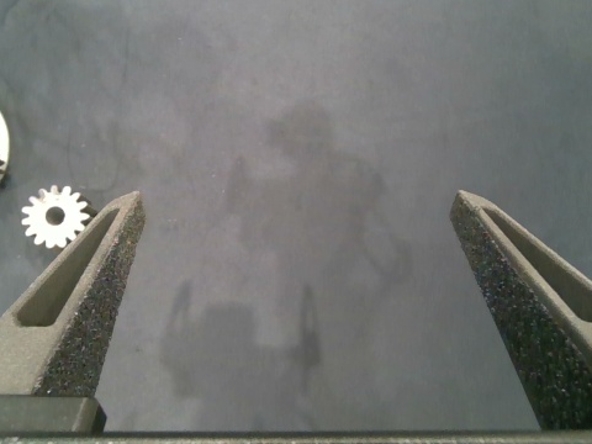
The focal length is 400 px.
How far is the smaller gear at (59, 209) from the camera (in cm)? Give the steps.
True span ≈ 4.7 cm
Endpoints: (34, 239), (75, 192)
Span in the image = √((75 − 34)² + (239 − 192)²) = 62 px
Depth = focal length × true span / span in the image = 400 × 4.7 / 62 = 30.3 cm
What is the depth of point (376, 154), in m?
0.379
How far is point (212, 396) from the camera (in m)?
0.330
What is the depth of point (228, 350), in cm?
33.7
